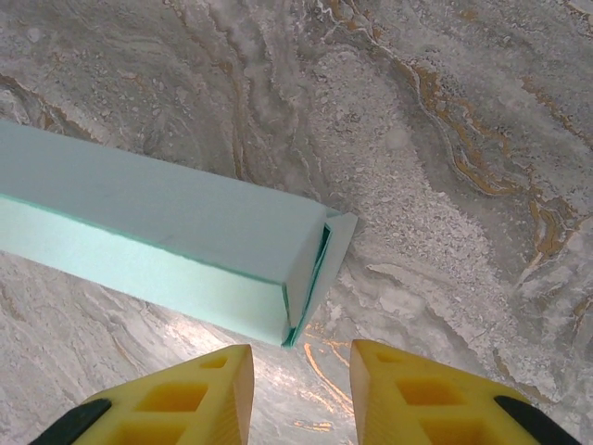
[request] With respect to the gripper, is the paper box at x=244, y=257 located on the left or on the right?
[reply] Left
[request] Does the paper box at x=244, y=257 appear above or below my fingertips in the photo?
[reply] Above
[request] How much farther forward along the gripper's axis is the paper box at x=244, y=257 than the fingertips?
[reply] 0.7 inches
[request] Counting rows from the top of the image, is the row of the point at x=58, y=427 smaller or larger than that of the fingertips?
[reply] Larger
